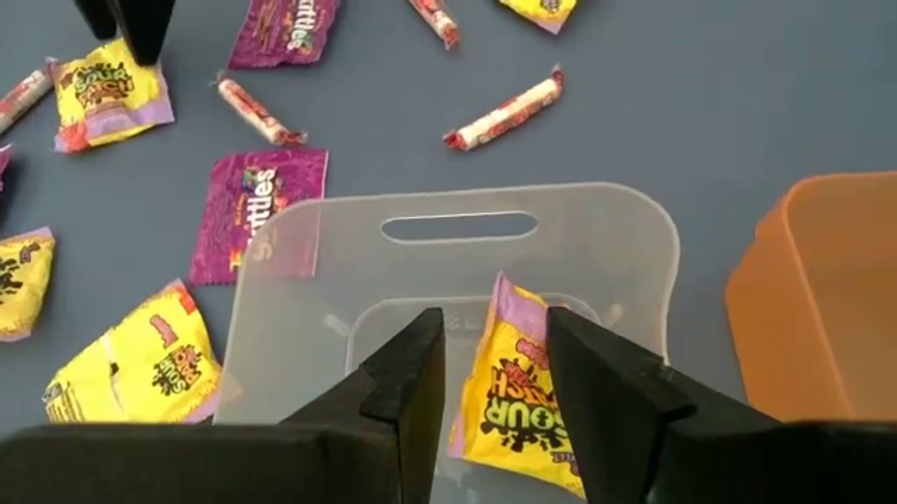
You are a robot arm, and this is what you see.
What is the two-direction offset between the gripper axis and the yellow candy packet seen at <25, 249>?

Go 0.249 meters left and 0.027 meters down.

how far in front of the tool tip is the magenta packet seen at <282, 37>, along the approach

About 0.240 meters.

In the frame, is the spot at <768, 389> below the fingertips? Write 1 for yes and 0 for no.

1.

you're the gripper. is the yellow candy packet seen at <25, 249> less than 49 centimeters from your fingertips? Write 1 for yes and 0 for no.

1

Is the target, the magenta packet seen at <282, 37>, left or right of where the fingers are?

Easy: left.

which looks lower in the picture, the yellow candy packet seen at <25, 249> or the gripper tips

The gripper tips are lower in the picture.

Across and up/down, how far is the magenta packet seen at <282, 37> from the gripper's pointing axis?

Go 0.125 meters left and 0.091 meters up.

